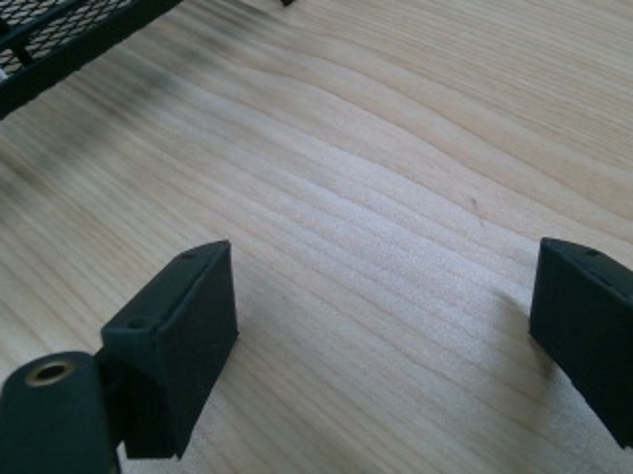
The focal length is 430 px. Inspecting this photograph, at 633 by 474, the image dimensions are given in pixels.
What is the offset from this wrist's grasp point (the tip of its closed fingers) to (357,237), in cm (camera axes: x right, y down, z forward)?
(-0.5, -0.6, 2.3)

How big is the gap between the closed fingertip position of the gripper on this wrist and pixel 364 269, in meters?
0.018

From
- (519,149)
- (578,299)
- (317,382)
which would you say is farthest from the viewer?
(519,149)

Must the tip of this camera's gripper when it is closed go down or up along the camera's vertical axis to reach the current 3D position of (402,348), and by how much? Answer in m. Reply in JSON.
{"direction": "down", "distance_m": 0.024}

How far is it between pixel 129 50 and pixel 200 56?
0.031 m

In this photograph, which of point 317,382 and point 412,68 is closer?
point 317,382

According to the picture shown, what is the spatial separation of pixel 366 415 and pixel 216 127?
0.368 ft

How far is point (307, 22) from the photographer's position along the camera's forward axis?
0.189 m

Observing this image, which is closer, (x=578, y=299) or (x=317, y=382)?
(x=578, y=299)

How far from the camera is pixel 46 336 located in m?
0.125

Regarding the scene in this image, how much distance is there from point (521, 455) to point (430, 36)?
0.160 meters

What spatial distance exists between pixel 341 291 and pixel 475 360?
0.137 ft

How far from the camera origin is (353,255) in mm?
131

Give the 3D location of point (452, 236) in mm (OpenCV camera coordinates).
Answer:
(43, 0, 132)

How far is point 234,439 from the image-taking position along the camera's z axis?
0.355 ft

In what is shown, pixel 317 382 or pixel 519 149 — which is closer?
pixel 317 382

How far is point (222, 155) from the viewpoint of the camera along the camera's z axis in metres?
0.155

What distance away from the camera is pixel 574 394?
0.106 meters

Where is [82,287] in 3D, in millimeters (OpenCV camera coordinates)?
(-69, 15, 132)

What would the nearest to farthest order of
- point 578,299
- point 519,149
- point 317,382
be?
point 578,299 → point 317,382 → point 519,149

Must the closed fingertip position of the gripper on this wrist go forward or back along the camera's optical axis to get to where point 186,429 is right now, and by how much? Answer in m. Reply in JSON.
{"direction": "back", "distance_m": 0.037}

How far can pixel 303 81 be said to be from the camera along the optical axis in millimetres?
171

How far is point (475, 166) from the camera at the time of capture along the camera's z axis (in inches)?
5.71

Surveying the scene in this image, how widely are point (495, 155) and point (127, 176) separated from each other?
12.8 cm

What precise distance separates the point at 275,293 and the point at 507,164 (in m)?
0.090

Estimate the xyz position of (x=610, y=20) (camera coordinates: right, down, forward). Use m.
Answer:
(0.127, -0.094, 0.174)

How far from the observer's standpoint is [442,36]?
0.589 feet
